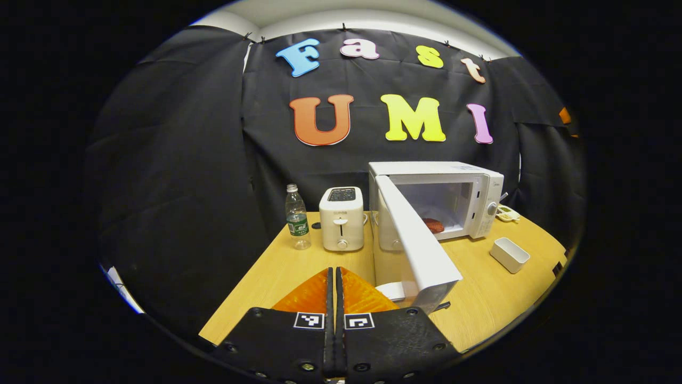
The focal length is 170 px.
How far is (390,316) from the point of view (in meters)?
0.062

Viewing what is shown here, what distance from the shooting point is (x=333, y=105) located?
0.725 metres

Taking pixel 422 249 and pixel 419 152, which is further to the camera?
pixel 419 152

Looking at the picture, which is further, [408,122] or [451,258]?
[408,122]

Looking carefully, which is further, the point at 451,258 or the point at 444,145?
the point at 444,145

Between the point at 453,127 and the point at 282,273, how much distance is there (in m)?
1.084

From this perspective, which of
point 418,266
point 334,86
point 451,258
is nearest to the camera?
point 418,266

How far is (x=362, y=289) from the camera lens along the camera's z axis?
10.2 centimetres

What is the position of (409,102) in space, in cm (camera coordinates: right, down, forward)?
(37.6, -54.7, 71.9)

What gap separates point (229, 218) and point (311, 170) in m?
0.466

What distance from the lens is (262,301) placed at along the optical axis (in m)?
0.271

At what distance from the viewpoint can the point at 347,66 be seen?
66.3cm

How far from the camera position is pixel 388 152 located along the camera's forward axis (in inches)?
31.16

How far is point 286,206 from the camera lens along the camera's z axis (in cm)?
44.7

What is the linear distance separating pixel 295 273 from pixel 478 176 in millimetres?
584

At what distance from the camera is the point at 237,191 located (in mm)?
692

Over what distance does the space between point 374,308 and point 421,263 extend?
4.9cm

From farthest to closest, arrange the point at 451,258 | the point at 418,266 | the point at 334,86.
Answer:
1. the point at 334,86
2. the point at 451,258
3. the point at 418,266

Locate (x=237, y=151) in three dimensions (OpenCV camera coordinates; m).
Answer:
(-0.472, -0.226, 0.673)

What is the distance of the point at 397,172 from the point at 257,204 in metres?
0.685

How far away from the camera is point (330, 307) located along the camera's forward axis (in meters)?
0.079

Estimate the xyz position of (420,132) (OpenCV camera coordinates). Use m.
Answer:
(0.425, -0.365, 0.762)

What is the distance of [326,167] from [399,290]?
72.7cm
